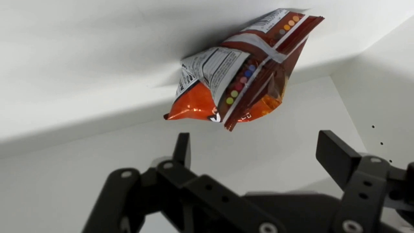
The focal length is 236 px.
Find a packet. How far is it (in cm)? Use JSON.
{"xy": [241, 74], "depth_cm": 18.4}
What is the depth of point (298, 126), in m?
0.450
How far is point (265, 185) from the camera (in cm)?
41.9
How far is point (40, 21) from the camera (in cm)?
14.9
